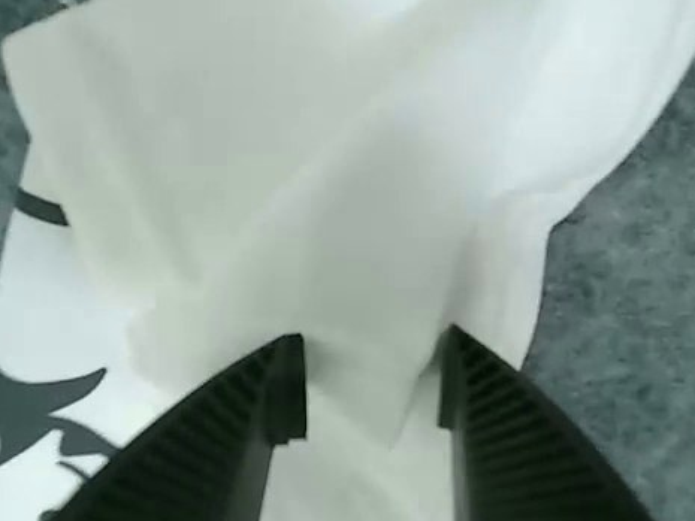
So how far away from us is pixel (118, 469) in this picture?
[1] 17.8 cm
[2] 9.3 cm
2
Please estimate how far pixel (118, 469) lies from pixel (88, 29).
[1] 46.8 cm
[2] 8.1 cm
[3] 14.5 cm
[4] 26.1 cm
2
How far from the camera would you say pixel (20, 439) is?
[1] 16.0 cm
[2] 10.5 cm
1
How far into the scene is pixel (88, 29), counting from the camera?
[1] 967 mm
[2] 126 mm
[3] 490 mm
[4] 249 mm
2
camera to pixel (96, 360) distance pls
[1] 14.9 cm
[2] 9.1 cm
1
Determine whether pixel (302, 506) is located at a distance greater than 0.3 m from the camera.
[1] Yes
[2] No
2
